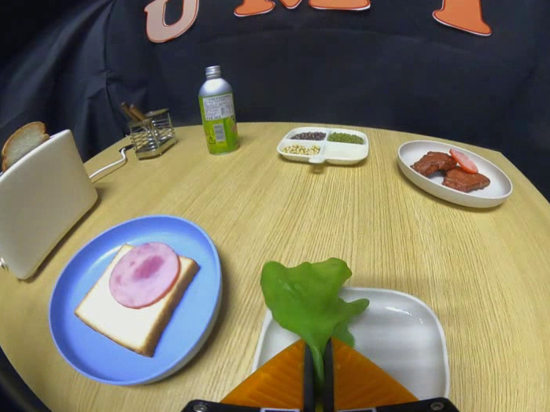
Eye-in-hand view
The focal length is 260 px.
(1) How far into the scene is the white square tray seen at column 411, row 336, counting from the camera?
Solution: The depth is 14.8 cm.
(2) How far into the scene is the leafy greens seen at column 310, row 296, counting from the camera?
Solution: The depth is 15.1 cm.
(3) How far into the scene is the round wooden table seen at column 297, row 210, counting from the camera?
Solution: The depth is 31.3 cm.
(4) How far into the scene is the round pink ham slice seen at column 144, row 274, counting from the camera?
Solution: The depth is 20.9 cm.
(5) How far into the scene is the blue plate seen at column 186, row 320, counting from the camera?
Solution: The depth is 18.4 cm.
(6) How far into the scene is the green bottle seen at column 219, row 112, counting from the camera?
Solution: The depth is 43.7 cm.
